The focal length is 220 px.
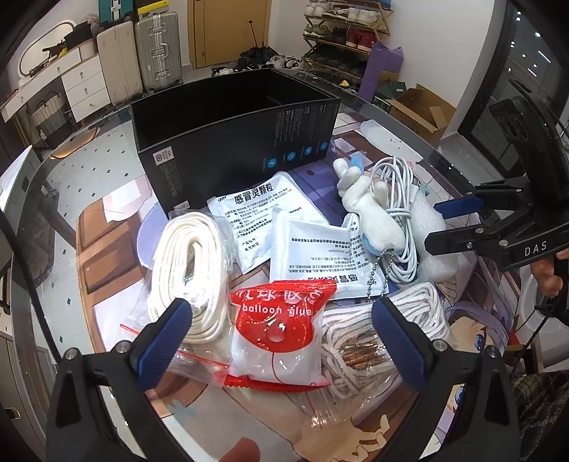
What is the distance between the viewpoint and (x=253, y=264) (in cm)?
15.3

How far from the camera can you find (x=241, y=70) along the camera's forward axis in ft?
4.623

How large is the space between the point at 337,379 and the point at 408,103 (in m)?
1.548

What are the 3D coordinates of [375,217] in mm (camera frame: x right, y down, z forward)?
(67, -13, 148)

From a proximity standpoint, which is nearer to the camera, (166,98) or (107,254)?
(107,254)

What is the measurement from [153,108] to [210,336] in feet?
0.719

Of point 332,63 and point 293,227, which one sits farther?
point 332,63

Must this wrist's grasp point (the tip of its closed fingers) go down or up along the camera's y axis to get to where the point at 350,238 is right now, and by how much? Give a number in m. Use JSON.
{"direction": "up", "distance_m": 0.033}

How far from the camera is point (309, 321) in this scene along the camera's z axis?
4.22 inches

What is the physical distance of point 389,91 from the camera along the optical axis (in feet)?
3.476

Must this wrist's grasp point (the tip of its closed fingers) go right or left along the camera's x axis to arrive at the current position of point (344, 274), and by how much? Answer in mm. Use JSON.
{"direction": "right", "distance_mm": 44}

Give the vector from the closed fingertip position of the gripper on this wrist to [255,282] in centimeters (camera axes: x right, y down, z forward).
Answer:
(-1.9, -0.3, 1.9)

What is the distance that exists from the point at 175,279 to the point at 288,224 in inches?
3.29

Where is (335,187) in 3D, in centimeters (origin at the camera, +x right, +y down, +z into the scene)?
(5.1, -4.8, 20.8)

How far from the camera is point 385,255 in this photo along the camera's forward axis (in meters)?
0.157

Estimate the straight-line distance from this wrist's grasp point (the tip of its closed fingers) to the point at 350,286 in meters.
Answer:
0.047

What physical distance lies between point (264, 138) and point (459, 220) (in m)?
0.249

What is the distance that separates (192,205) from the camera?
0.165m

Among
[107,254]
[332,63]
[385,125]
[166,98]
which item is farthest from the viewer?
[332,63]

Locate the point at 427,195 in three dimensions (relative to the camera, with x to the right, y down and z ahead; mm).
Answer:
(178, -50, 223)

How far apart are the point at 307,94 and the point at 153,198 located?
18.8cm

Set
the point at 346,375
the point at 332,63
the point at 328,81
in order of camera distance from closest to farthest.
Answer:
the point at 346,375 → the point at 328,81 → the point at 332,63

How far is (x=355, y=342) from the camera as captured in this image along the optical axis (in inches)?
4.59

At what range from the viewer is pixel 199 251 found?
14.0cm

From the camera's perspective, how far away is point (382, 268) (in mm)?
153

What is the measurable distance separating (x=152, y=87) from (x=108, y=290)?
1.915 m
